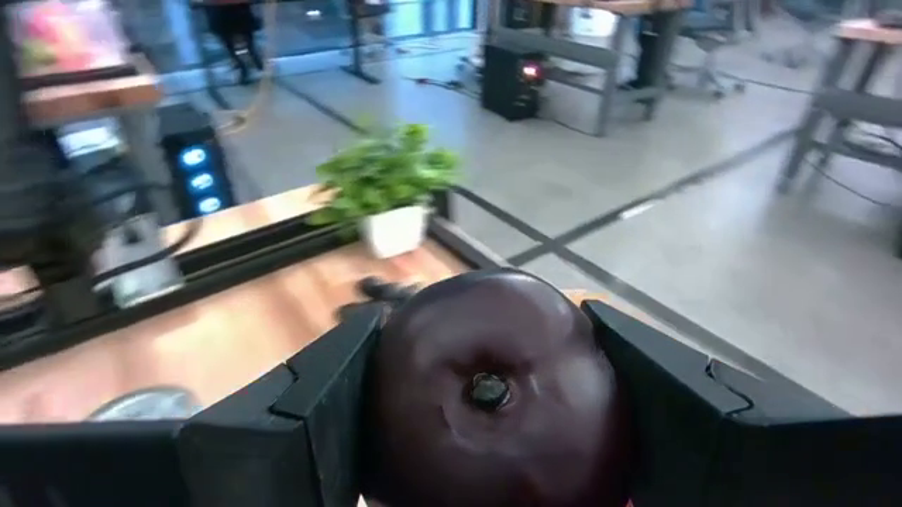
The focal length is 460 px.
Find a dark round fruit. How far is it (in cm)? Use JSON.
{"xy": [496, 431], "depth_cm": 7.3}
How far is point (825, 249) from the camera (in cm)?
206.6
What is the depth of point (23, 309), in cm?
45.2
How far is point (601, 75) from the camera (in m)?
3.280
